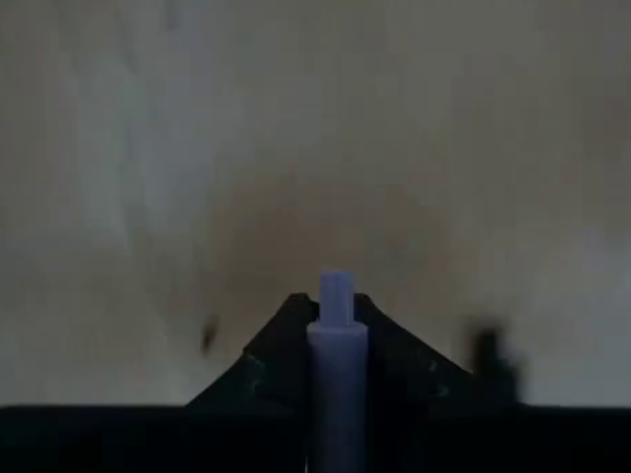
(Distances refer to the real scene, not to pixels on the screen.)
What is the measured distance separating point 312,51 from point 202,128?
38 millimetres

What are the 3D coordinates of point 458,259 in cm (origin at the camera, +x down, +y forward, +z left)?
(0.7, 13.7, -4.3)

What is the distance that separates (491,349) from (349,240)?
56 millimetres

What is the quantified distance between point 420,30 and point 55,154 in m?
0.110

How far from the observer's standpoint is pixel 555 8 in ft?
0.445

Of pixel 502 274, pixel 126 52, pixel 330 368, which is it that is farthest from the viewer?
pixel 502 274

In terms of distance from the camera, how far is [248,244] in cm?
12.7

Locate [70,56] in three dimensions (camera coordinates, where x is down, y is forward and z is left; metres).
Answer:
(-0.050, 0.116, 0.068)

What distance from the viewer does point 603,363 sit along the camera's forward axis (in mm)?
147

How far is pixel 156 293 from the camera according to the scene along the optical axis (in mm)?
124

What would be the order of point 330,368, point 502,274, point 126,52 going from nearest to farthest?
1. point 330,368
2. point 126,52
3. point 502,274

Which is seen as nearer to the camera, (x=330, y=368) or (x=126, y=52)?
(x=330, y=368)

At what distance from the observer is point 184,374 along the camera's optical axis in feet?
0.417

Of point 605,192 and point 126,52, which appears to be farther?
point 605,192

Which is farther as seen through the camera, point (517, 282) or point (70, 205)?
point (517, 282)

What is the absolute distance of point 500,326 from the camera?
141mm

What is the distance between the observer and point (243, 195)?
0.126 meters

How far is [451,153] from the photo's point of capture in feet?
0.441

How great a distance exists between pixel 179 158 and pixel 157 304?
0.042 meters

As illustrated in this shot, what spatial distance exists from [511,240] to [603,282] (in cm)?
3.3

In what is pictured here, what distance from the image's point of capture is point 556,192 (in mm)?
140

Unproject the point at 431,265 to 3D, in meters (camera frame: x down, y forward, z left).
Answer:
(0.009, 0.136, -0.034)

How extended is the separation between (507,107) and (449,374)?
0.097m
